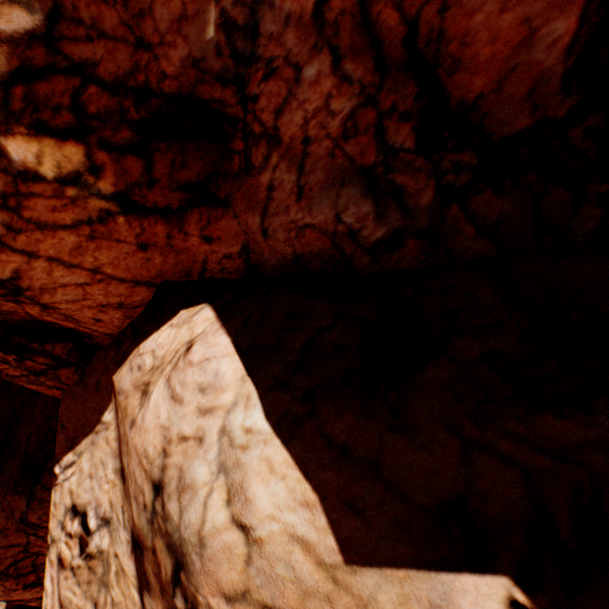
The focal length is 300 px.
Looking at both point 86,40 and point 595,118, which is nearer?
point 595,118

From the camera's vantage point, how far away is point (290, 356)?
4074 millimetres

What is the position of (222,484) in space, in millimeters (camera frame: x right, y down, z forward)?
(-967, 2119, 3578)

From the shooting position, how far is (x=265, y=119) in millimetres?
4262

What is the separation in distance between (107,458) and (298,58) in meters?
7.56

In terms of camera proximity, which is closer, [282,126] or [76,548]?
[282,126]

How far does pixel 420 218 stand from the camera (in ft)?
14.3

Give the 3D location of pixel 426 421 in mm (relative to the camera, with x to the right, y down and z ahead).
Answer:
(1206, 1150, 3004)

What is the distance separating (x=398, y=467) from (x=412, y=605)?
3.79ft

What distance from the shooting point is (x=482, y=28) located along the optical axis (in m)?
3.32

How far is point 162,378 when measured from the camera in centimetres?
486

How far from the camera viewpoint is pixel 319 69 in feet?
12.7

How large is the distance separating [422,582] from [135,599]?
15.1ft

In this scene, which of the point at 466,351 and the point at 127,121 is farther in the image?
the point at 127,121

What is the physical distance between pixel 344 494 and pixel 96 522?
18.0 feet

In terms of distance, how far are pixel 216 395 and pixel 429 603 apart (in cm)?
301

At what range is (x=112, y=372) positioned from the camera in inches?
248

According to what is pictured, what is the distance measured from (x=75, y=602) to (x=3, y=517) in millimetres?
8883

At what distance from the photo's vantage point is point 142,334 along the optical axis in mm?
6316

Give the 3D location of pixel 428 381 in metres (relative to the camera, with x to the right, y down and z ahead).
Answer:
(1.35, 0.83, 3.30)

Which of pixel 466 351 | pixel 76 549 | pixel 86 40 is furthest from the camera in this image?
pixel 76 549

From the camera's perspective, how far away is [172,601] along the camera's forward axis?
3859 millimetres

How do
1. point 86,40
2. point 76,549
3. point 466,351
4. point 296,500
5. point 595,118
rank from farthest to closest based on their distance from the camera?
point 76,549
point 86,40
point 595,118
point 466,351
point 296,500
